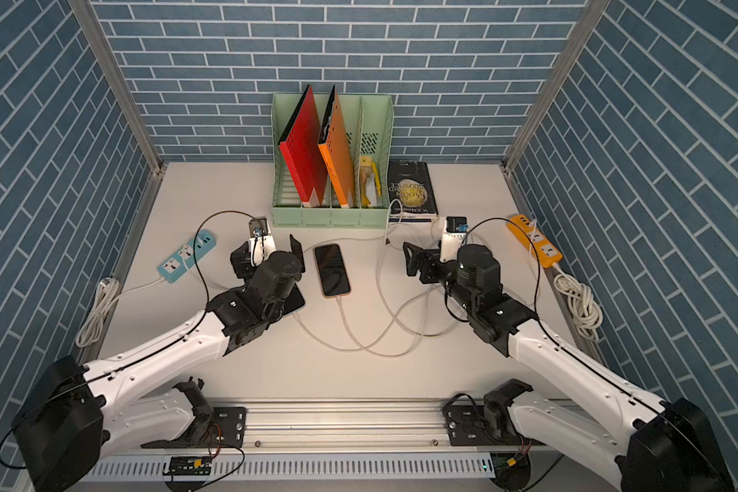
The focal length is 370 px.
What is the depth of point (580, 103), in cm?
94.5
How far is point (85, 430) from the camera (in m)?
0.388
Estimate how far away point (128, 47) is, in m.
0.962
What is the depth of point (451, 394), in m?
0.796
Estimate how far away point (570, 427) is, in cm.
54.3
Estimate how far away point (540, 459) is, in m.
0.718
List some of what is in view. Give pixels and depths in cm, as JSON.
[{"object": "black book with gold moon", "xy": [409, 182], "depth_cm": 114.8}, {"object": "orange box folder", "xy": [333, 144], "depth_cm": 87.4}, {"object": "red box folder", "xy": [302, 148], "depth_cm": 86.0}, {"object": "yellow packet in organizer", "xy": [370, 184], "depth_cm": 111.8}, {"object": "green file organizer", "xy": [366, 120], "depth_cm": 105.7}]
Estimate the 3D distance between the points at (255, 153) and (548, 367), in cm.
97.9
